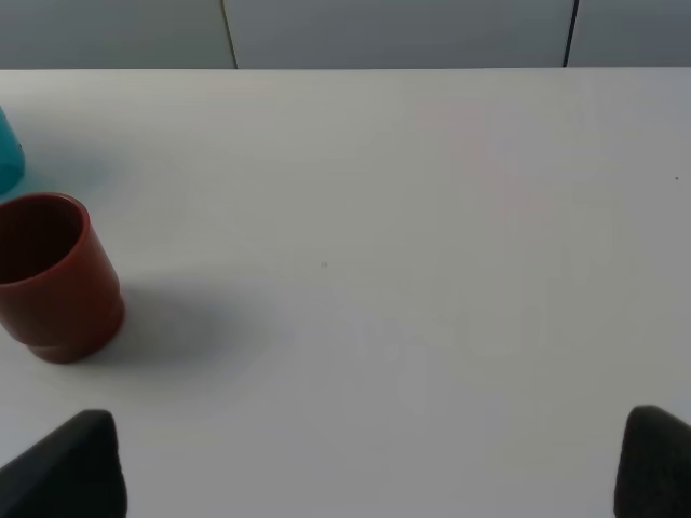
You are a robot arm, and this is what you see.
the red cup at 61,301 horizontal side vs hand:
left
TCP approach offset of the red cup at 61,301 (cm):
23.3
